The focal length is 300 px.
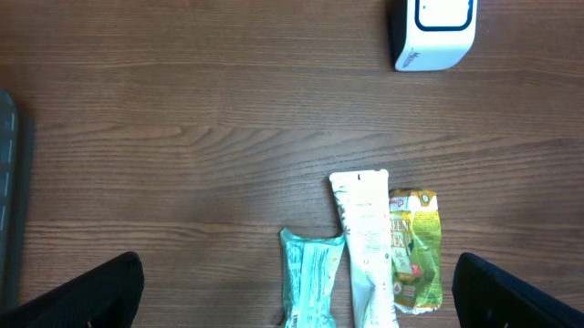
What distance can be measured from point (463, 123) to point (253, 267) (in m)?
0.34

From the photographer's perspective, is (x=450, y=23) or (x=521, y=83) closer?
(x=450, y=23)

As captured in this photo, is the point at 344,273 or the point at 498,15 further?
the point at 498,15

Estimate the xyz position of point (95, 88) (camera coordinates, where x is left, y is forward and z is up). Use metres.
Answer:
(0.261, 0.386, 0.101)

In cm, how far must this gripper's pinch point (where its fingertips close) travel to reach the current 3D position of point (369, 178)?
28.3

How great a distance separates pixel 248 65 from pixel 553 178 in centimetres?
44.9

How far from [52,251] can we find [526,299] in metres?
0.45

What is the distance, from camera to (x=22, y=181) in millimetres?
357

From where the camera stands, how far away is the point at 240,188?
377 millimetres

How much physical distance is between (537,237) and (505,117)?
16.7 centimetres

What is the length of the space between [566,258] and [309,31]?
46.2 cm

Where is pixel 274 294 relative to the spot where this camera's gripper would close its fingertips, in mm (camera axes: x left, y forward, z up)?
(23, 264, -124)

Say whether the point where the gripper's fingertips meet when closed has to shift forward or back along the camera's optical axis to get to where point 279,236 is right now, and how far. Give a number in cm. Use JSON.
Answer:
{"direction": "forward", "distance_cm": 27.5}

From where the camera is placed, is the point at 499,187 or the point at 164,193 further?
the point at 499,187

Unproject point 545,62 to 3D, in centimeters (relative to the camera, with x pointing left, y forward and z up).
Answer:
(-37.2, 43.5, 15.3)

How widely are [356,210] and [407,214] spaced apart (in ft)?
0.18

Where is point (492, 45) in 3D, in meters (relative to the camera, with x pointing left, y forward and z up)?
(-0.293, 0.434, 0.178)

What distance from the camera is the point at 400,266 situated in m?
0.33

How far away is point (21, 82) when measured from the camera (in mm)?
381

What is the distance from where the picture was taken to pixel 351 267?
34.1cm

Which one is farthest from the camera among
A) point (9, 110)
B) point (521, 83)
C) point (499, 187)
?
point (521, 83)

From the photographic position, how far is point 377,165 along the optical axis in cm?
39.3

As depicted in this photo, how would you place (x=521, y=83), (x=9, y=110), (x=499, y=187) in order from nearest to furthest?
(x=9, y=110), (x=499, y=187), (x=521, y=83)

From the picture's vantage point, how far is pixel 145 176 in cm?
37.2

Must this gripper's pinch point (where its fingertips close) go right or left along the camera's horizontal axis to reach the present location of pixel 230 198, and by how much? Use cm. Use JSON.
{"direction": "left", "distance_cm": 8.0}

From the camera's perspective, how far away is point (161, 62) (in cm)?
39.7

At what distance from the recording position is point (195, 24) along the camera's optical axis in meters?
0.41
